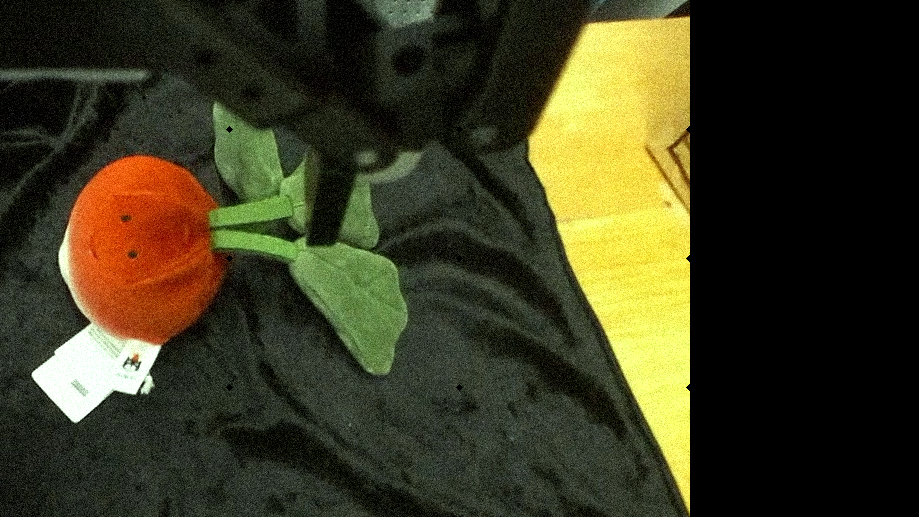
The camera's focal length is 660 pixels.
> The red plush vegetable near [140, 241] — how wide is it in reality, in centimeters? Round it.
roughly 7 cm
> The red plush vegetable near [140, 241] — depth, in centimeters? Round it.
Somewhere near 27 cm.
